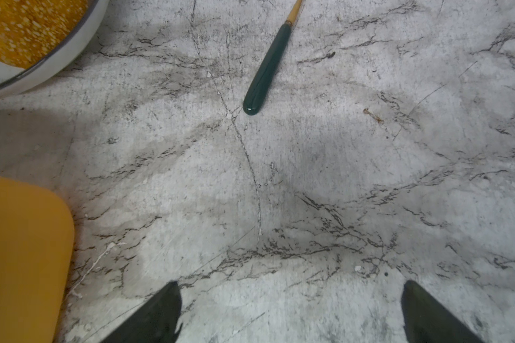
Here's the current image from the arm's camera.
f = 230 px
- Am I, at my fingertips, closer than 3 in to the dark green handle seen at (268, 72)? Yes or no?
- no
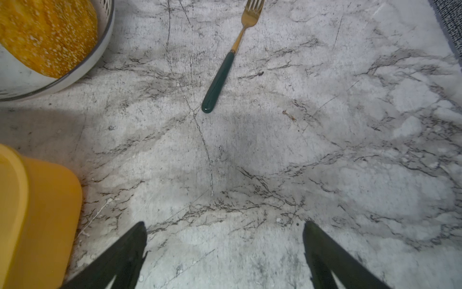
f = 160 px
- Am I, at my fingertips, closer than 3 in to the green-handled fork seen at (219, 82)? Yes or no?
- no
